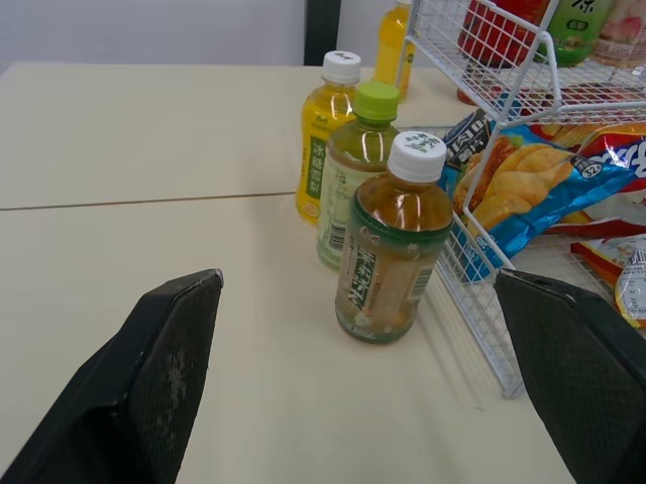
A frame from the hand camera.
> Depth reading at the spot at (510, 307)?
around 95mm
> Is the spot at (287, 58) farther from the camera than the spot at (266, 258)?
yes
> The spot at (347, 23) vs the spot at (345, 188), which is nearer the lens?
the spot at (345, 188)
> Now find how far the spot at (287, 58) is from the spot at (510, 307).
around 886mm
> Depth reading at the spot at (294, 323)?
around 309mm
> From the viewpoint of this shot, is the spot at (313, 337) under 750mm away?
yes
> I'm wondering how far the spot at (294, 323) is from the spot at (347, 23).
around 758mm
